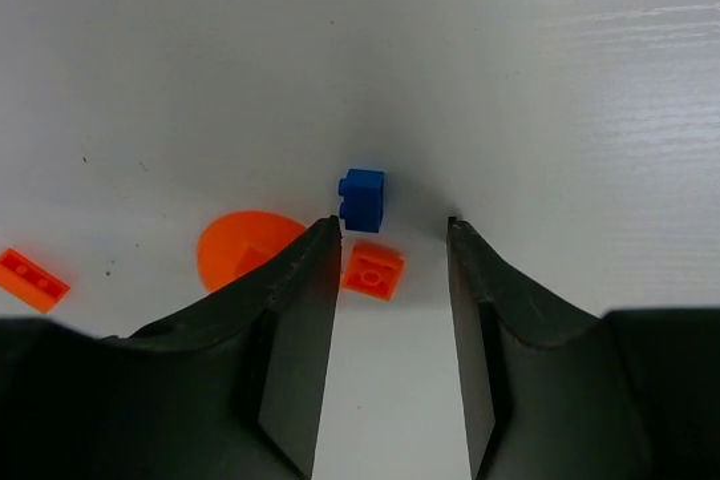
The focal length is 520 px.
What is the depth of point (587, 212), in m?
0.141
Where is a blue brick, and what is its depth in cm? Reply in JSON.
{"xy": [363, 200], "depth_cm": 13.9}
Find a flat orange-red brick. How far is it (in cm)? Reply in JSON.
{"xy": [25, 279], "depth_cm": 17.5}
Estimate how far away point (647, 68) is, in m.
0.118
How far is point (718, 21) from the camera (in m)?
0.111
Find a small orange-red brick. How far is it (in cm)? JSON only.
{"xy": [373, 271], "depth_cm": 15.7}
